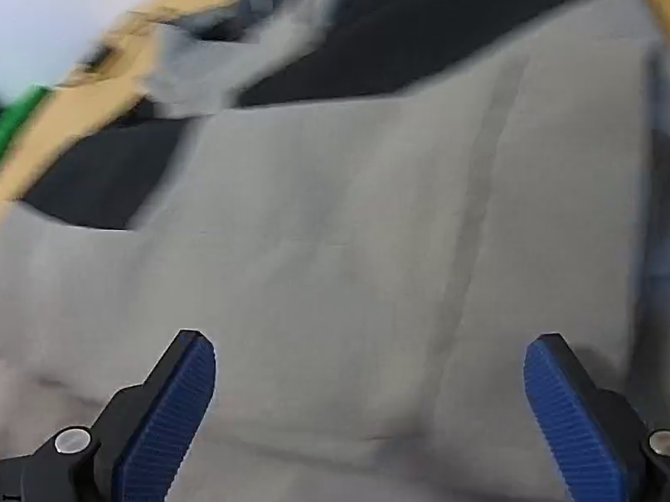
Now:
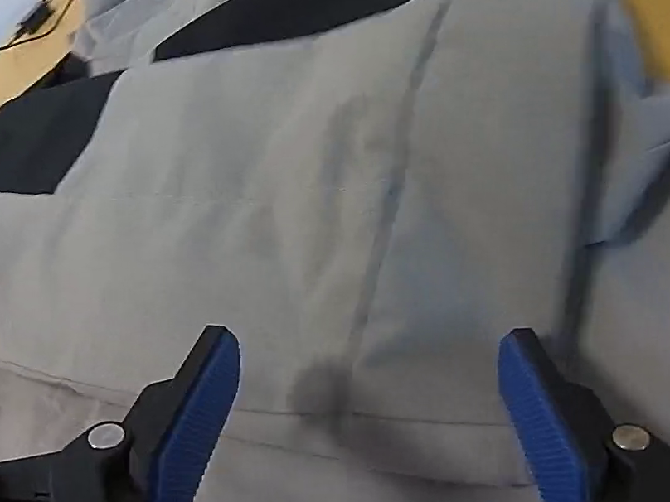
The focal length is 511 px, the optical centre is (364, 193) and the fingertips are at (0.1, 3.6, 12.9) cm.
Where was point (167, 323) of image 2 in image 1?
[257, 354]
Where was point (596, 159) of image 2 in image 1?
[655, 205]
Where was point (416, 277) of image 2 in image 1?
[493, 317]
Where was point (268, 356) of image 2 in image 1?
[348, 382]
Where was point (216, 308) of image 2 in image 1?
[303, 340]
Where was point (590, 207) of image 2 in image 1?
[651, 250]
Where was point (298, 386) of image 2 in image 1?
[378, 410]
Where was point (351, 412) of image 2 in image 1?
[429, 435]
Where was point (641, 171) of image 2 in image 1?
out of view
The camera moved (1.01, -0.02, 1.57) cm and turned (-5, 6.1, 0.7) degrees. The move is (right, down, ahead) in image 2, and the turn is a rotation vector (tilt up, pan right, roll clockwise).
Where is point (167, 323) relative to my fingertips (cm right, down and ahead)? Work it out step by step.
Same point in image 1: (257, 354)
Lens distortion: too large to triangulate
Estimated depth ≈ 18.1 cm
Right of the camera ≈ -7.5 cm
Down from the camera ≈ 5.0 cm
Offset = (right, down, depth) − fingertips = (-7.5, 5.0, 18.1) − (0.1, 3.6, 12.9) = (-7.6, 1.4, 5.2) cm
Between the fingers? no
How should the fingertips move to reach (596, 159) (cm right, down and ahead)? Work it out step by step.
Same point in image 1: (655, 205)
Lens distortion: too large to triangulate
Estimated depth ≈ 14.2 cm
Right of the camera ≈ 7.0 cm
Down from the camera ≈ -1.0 cm
Offset = (right, down, depth) − fingertips = (7.0, -1.0, 14.2) − (0.1, 3.6, 12.9) = (6.9, -4.6, 1.3) cm
Between the fingers? no
